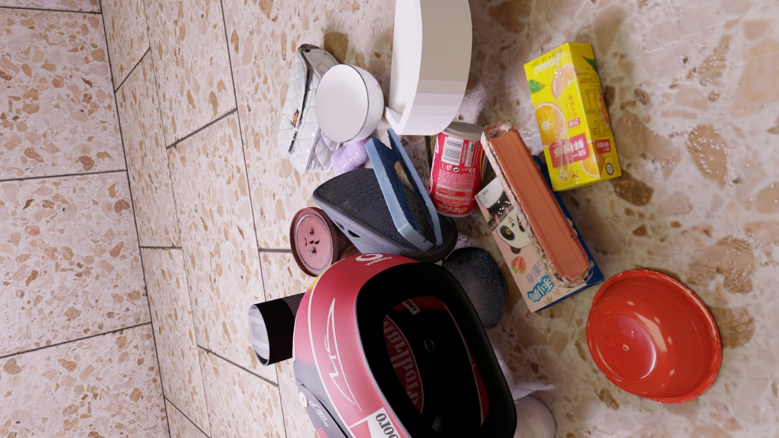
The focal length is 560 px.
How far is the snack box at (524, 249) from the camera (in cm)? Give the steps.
Opposite edges: (495, 177), (557, 302)
True size parallel to the image plane ≈ 15.4 cm
Size in pixels = √((557 − 495)² + (302 − 177)²) = 140 px
Depth = focal length × true size / size in pixels = 560 × 15.4 / 140 = 61.6 cm
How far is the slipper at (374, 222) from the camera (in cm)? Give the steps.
Opposite edges: (323, 183), (443, 259)
True size parallel to the image plane ≈ 20.5 cm
Size in pixels = √((443 − 323)² + (259 − 183)²) = 142 px
Depth = focal length × true size / size in pixels = 560 × 20.5 / 142 = 80.8 cm
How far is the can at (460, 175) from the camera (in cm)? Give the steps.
Opposite edges: (464, 122), (450, 217)
True size parallel to the image plane ≈ 11.6 cm
Size in pixels = √((464 − 450)² + (217 − 122)²) = 96 px
Depth = focal length × true size / size in pixels = 560 × 11.6 / 96 = 67.7 cm
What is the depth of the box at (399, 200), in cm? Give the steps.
Opposite edges: (373, 137), (429, 249)
True size parallel to the image plane ≈ 16.4 cm
Size in pixels = √((429 − 373)² + (249 − 137)²) = 125 px
Depth = focal length × true size / size in pixels = 560 × 16.4 / 125 = 73.5 cm
